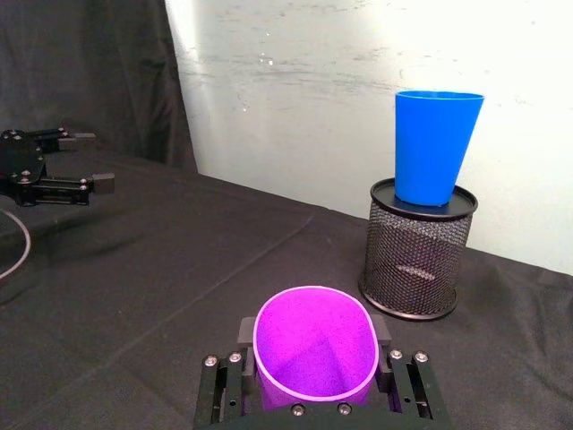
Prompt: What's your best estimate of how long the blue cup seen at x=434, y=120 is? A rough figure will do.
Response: 94 mm

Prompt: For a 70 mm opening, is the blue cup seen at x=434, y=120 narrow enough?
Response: Yes

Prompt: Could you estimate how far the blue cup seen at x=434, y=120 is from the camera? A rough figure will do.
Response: 245 mm

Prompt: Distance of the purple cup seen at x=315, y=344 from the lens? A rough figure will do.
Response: 169 mm

